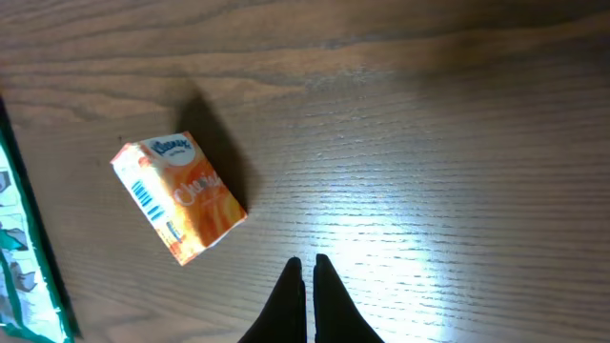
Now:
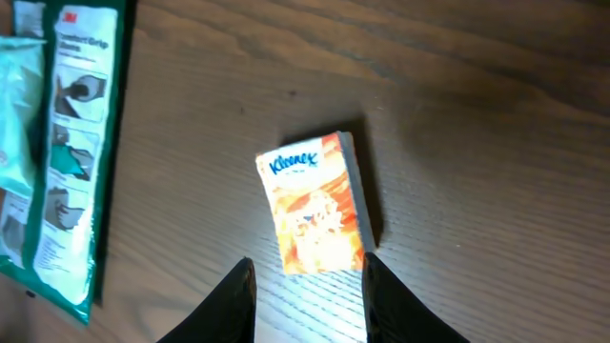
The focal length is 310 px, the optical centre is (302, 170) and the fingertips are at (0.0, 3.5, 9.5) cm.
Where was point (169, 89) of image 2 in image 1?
[50, 162]
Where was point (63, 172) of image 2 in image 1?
[9, 249]
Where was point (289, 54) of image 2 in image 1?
[105, 110]
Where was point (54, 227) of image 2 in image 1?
[23, 291]
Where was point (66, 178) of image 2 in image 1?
[12, 253]
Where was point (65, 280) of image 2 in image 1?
[49, 328]
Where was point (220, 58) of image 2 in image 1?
[69, 128]
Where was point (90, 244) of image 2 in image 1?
[50, 295]
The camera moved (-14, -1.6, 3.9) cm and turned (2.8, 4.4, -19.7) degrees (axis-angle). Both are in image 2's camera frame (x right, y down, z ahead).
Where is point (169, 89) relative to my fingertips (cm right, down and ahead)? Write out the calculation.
Same point in image 1: (50, 162)
Lens distortion: small
Without the rotation = (50, 162) rotated by (-2.8, -4.4, 19.7) degrees = (27, 83)
Parallax in x = 27 - 169 = -142 px
Pixels from centre = 27 - 302 = -275 px
Depth = (focal length * move right - pixels from centre * move ahead) / parallax = (310 * (-14) - (-275) * 3.9) / (-142) = (-4340 - (-1072.5)) / (-142) = -3267.5 / (-142) = 23.0 cm
Right of the camera = (x - centre x) * depth / focal length = (169 - 302) * 23.0 / 310 = -9.9 cm
Down from the camera = (y - centre y) * depth / focal length = (89 - 170) * 23.0 / 310 = -6.0 cm
From the fingertips = (right, down, depth) - fingertips = (-9.9, -6.0, 23.0) - (0.0, 3.5, 9.5) = (-9.9, -9.5, 13.5) cm
Would the fingertips close on that exact spot? no
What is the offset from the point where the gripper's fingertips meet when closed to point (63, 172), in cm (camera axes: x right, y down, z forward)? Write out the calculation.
Same point in image 1: (9, 249)
Lens distortion: small
Without the rotation = (9, 249) rotated by (-2.8, -4.4, 19.7) degrees = (-55, 155)
Parallax in x = -55 - 63 = -118 px
Pixels from centre = -55 - 302 = -357 px
Depth = (focal length * move right - pixels from centre * move ahead) / parallax = (310 * (-14) - (-357) * 3.9) / (-118) = (-4340 - (-1392.3)) / (-118) = -2947.7 / (-118) = 25.0 cm
Right of the camera: about -19.5 cm
Down from the camera: about 0.2 cm
From the fingertips = (right, down, depth) - fingertips = (-19.5, 0.2, 25.0) - (0.0, 3.5, 9.5) = (-19.5, -3.3, 15.5) cm
Would the fingertips close on that exact spot? no
